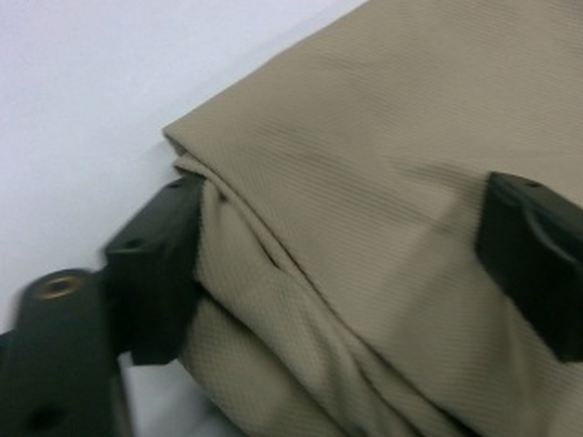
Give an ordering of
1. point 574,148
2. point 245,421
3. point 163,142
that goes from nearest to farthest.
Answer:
point 245,421 < point 574,148 < point 163,142

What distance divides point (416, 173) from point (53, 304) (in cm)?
7.4

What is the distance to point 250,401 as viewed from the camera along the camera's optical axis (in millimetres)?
76

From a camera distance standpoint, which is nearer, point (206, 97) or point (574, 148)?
point (574, 148)

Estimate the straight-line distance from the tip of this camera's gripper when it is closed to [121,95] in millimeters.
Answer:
80

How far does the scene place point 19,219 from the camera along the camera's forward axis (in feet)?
0.350

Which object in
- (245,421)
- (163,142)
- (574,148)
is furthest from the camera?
(163,142)

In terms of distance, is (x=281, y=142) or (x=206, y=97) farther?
(x=206, y=97)

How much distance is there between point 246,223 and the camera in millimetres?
88

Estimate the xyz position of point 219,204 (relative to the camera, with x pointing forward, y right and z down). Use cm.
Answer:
(8.8, -1.6, -0.3)

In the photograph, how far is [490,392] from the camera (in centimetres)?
7.5

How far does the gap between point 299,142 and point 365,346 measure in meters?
0.047

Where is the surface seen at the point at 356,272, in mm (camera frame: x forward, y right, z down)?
(85, 14, 12)

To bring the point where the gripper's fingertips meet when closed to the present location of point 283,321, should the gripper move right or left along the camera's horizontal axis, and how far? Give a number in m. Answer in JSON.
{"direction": "left", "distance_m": 0.020}

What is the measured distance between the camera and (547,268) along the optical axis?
6.5 cm

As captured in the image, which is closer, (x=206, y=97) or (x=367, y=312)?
(x=367, y=312)

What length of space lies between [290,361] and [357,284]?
0.069ft

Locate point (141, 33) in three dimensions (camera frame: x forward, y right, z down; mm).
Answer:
(132, -49, -60)

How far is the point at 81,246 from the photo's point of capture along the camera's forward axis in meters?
0.104

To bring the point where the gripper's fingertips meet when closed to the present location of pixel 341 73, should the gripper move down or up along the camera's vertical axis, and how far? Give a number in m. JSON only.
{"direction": "up", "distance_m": 0.039}

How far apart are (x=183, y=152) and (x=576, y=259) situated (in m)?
0.083

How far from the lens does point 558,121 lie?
99mm

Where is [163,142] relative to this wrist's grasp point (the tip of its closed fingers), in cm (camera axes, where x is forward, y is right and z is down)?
(0.6, -5.5, -2.4)

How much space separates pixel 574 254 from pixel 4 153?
13.8 cm

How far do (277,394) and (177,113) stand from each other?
84mm

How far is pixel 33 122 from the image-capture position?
11.8 centimetres

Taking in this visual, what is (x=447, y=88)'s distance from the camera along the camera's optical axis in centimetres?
10.1
